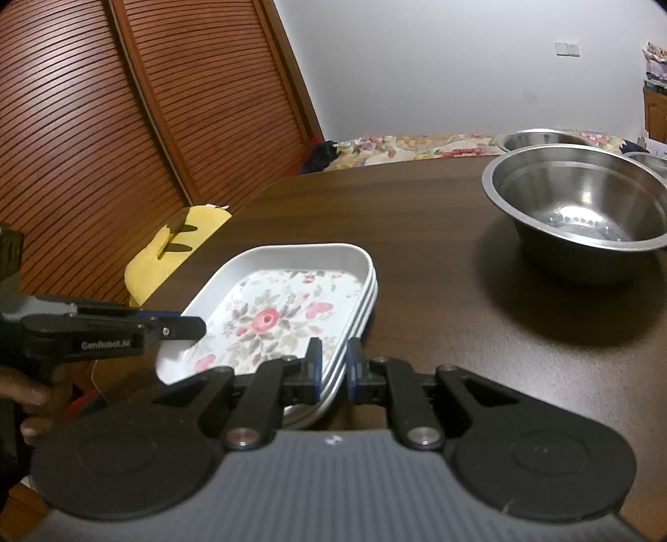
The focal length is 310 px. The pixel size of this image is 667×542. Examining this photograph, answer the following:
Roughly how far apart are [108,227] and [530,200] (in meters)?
0.92

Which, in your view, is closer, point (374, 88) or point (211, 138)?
point (211, 138)

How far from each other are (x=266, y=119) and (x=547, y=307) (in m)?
1.22

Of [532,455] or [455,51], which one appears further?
[455,51]

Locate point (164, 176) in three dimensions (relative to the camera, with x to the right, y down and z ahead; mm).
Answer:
(-529, -306, 804)

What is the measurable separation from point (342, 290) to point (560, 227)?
0.20 m

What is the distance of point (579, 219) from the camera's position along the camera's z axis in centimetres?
20.2

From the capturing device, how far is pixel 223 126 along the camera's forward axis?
3.073ft

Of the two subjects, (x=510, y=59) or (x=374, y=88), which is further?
(x=374, y=88)

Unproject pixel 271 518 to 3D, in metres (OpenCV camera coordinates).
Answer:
(-0.010, 0.040, 0.037)

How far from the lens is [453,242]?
0.786 ft

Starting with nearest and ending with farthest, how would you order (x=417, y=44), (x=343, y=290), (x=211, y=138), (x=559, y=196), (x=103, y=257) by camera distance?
(x=343, y=290)
(x=559, y=196)
(x=103, y=257)
(x=211, y=138)
(x=417, y=44)

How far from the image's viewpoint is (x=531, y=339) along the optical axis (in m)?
0.15

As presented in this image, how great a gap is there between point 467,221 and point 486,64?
1886 millimetres

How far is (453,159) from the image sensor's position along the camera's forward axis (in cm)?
37.4

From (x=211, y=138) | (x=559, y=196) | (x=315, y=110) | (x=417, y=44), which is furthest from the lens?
(x=315, y=110)

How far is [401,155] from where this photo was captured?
1.22 m

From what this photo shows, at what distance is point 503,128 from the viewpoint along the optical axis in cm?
162.0

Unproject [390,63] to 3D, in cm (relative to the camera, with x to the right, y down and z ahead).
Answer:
(36.5, -140.5, 164.8)

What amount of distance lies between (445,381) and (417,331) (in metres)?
0.11

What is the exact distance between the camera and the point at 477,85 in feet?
4.97

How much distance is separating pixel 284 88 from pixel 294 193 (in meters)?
1.01

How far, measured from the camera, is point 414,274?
0.23m
